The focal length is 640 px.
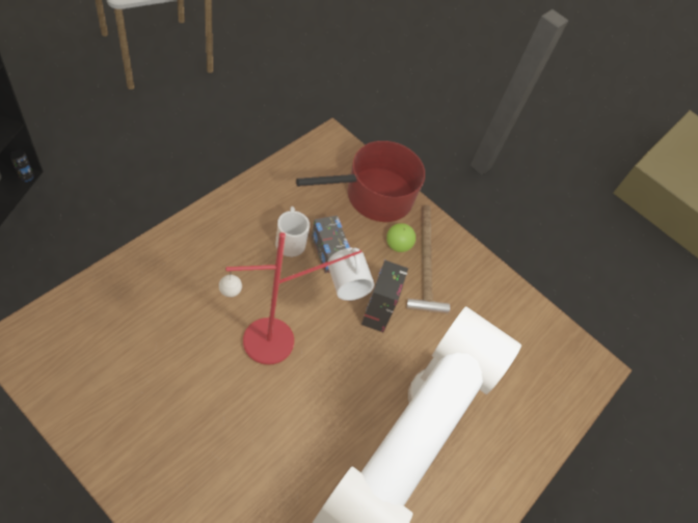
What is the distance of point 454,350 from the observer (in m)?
1.055

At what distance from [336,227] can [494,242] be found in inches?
54.80

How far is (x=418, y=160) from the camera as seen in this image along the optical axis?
5.818ft

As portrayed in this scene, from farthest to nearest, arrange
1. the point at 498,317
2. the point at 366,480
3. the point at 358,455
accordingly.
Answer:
the point at 498,317
the point at 358,455
the point at 366,480

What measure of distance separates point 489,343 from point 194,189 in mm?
1970

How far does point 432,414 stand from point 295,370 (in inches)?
22.32

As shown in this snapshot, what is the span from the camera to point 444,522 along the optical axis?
53.92 inches

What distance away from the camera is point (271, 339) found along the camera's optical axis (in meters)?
1.520

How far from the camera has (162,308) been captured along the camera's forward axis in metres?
1.535

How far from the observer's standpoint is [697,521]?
2.308 metres

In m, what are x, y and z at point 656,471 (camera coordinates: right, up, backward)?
(1.171, -0.800, -2.388)

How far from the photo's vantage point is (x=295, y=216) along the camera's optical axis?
1.645 m

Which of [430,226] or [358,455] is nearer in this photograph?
[358,455]

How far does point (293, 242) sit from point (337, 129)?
1.607ft

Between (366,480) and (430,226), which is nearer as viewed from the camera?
(366,480)

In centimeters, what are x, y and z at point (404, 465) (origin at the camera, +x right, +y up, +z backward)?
(8.3, -30.6, -95.8)

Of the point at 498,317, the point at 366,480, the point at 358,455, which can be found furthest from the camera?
the point at 498,317

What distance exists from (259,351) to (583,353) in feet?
2.742

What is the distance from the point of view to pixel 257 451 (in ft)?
4.561

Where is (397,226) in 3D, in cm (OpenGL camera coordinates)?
(12.8, 9.2, -169.3)

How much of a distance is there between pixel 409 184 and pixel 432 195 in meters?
1.116

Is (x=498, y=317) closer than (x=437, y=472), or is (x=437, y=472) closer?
(x=437, y=472)

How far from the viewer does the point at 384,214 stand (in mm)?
1744
